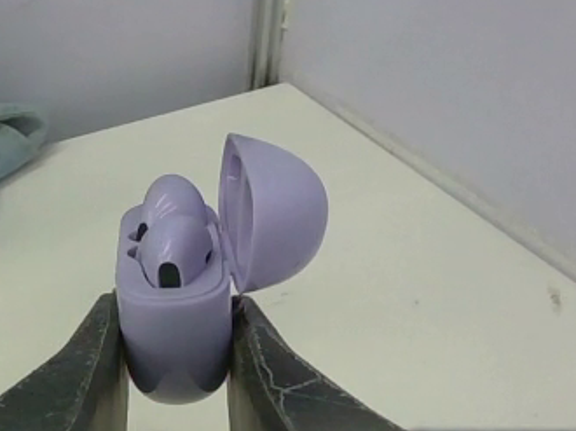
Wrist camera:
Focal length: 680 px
Looking at pixel <84, 150> and pixel <336, 288>, the one further back is pixel <84, 150>.
Checking pixel <367, 39> against pixel <82, 396>, the farther from the camera turns out to be pixel <367, 39>.
The picture puts pixel <432, 79> at a depth of 74 cm.
The 3D distance between pixel <432, 79> and pixel <11, 63> comes to 45 cm.
From the camera's viewpoint, the farther of pixel <494, 370> and pixel <11, 63> is pixel <11, 63>.
